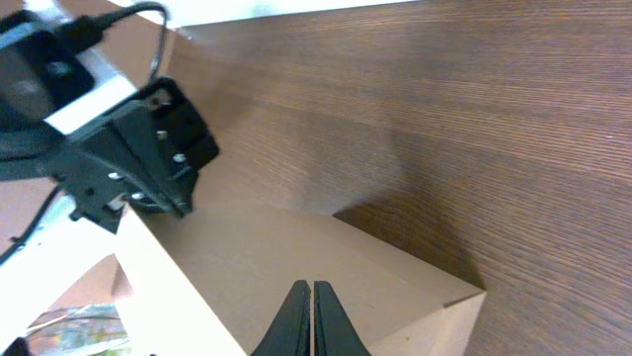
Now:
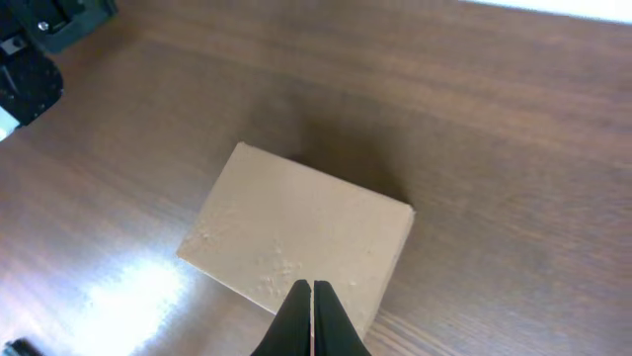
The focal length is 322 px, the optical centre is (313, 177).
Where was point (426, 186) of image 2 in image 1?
[501, 255]
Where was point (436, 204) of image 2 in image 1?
[519, 282]
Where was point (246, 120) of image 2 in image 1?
[301, 170]
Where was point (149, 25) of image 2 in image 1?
[229, 85]
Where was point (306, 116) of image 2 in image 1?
[355, 164]
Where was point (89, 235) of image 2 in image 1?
hidden
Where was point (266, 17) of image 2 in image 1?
[316, 60]
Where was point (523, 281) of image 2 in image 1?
out of view
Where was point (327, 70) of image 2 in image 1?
[375, 110]
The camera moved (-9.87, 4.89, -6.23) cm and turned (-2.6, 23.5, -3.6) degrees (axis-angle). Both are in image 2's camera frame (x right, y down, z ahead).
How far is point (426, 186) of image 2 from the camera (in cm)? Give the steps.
Same point in image 1: (501, 255)
Lens distortion: small
Corrected for the turn = (501, 255) rotated by (2.6, -23.5, 3.6) degrees = (346, 237)
Disparity in x = 346 - 426 = -80 px
Pixels from centre = 346 - 313 = 33 px
Depth = (focal length * move right - pixels from centre * move ahead) / disparity = (322 * (-9.87) - 33 * (-6.23)) / (-80) = (-3178.14 - (-205.59)) / (-80) = -2972.55 / (-80) = 37.2 cm
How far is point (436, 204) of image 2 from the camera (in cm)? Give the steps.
Same point in image 1: (519, 282)
Lens distortion: small
Corrected for the turn = (519, 282) rotated by (2.6, -23.5, 3.6) degrees = (358, 259)
Disparity in x = 358 - 436 = -78 px
Pixels from centre = 358 - 313 = 45 px
Depth = (focal length * move right - pixels from centre * move ahead) / disparity = (322 * (-9.87) - 45 * (-6.23)) / (-78) = (-3178.14 - (-280.35)) / (-78) = -2897.79 / (-78) = 37.2 cm
